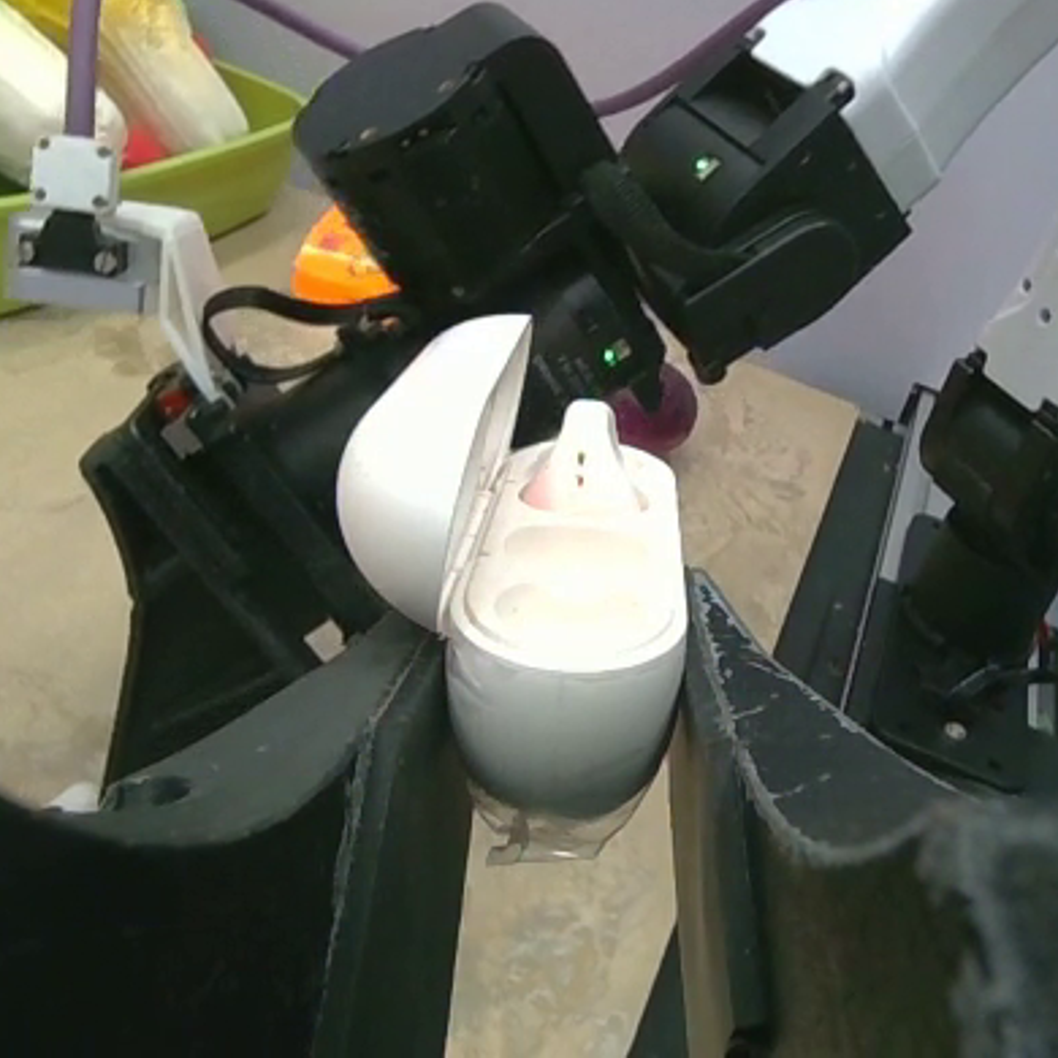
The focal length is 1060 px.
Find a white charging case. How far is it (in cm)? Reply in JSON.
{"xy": [557, 609], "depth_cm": 10.5}
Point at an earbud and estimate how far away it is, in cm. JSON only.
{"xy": [581, 476], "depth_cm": 12.4}
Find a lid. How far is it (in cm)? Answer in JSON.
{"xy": [427, 448], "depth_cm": 11.0}
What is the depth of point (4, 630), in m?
0.399
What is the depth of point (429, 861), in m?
0.098
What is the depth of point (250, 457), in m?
0.271
